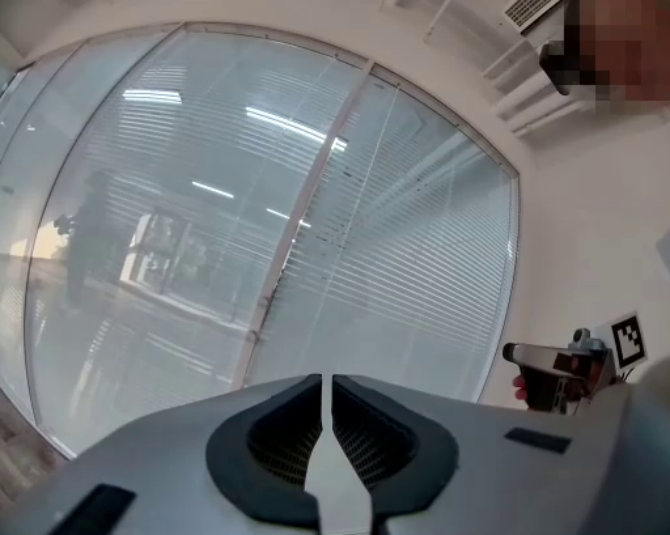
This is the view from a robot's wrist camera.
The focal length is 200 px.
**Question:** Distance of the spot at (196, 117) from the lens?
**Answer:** roughly 0.534 m

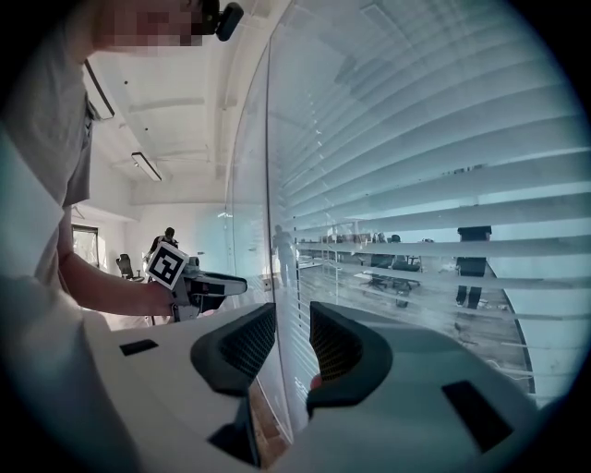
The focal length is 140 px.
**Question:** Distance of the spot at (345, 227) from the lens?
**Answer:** roughly 0.156 m

